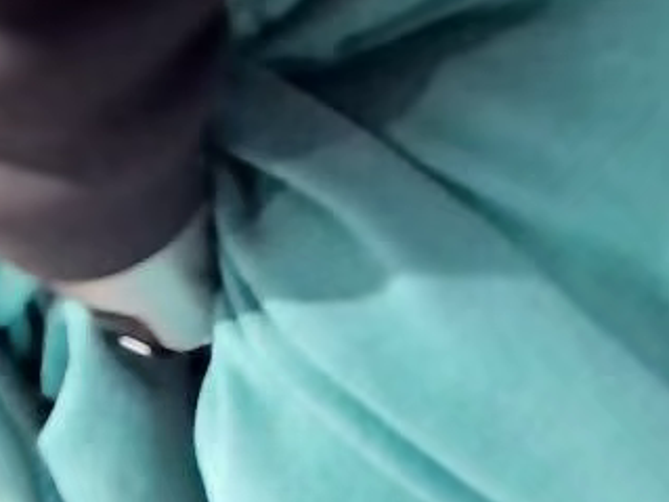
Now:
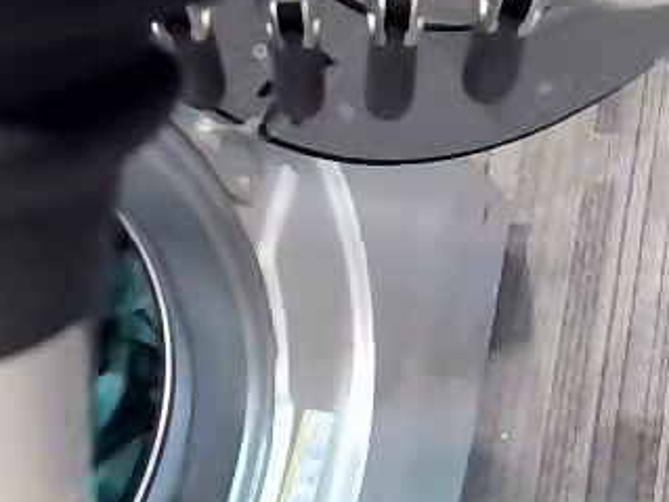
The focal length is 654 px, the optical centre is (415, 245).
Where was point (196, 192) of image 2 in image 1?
hidden
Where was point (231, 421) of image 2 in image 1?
out of view
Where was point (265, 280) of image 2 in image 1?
hidden
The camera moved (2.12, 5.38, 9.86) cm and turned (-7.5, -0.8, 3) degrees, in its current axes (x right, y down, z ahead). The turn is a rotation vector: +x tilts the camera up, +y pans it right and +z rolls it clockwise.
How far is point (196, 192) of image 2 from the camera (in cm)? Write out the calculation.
Same point in image 1: hidden, so can't triangulate
Depth by eye ~ 70.3 cm
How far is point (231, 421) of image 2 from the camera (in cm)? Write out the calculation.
Same point in image 1: out of view, so can't triangulate
Depth by eye ~ 64.5 cm
